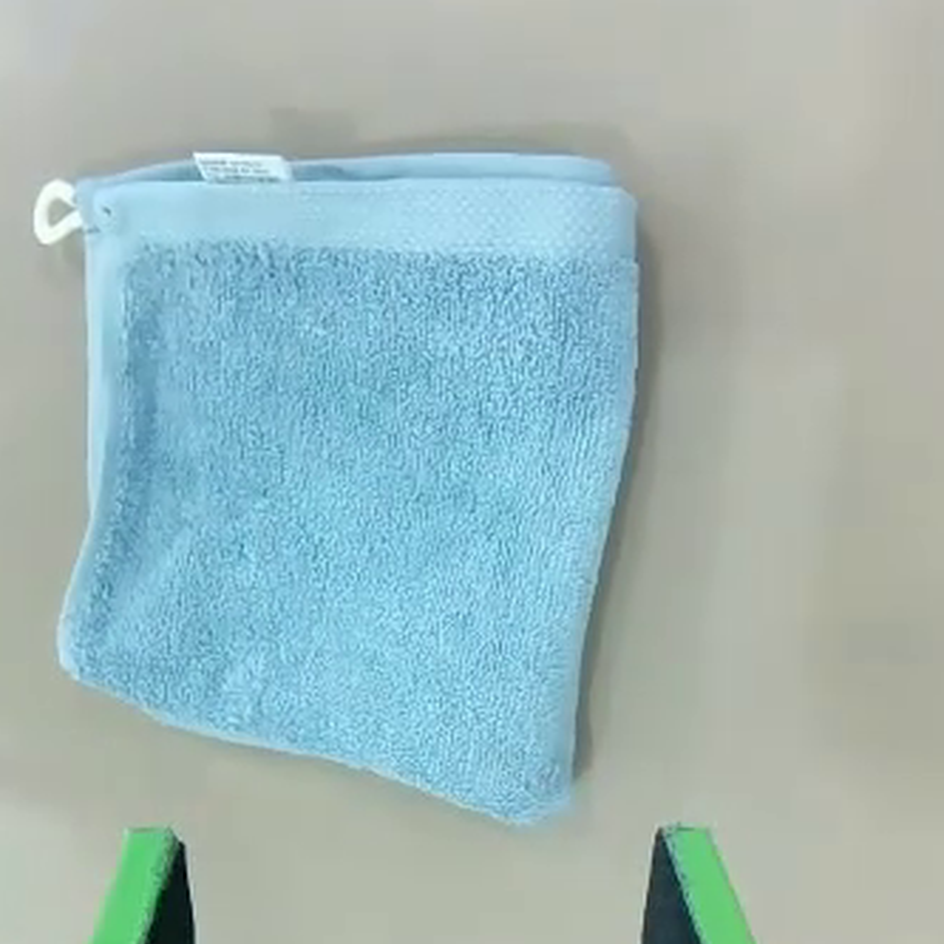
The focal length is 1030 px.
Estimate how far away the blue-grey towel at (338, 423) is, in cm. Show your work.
True span ~ 18.5 cm
Opposite edges: (338, 160), (338, 761)
Apparent span = 761 - 160 = 601 px
Depth = focal length * true span / apparent span = 1030 * 18.5 / 601 = 31.7 cm
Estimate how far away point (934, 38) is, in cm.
21.9
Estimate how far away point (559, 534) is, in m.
0.287
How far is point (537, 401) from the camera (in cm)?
28.3
